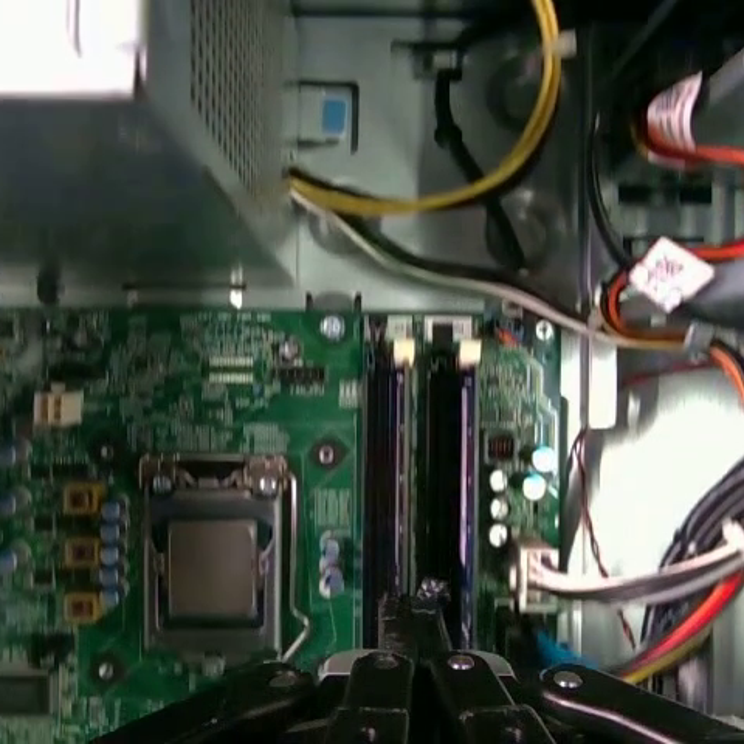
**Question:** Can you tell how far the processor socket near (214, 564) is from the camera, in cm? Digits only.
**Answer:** 20.5

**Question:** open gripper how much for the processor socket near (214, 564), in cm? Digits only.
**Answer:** 4.6

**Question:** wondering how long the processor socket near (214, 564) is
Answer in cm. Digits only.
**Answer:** 6.6

